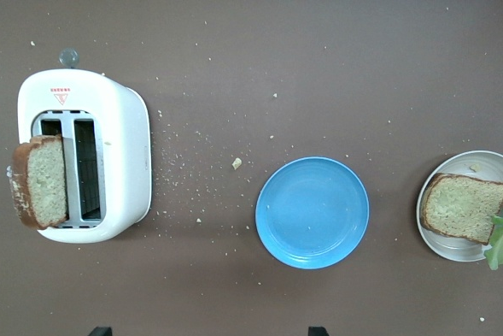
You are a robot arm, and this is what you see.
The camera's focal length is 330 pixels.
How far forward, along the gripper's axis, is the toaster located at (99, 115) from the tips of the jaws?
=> 25.9 cm.
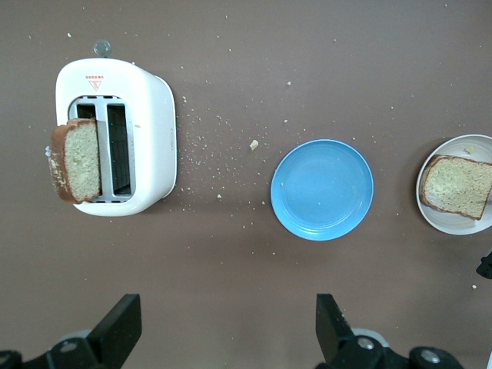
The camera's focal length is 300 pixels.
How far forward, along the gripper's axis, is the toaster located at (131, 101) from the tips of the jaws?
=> 25.5 cm.
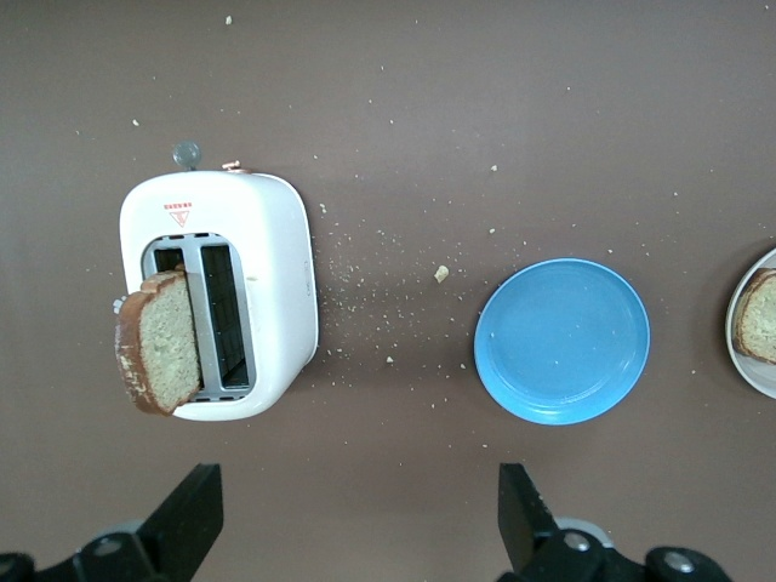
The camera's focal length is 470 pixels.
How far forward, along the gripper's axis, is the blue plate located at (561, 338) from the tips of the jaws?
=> 38.8 cm.
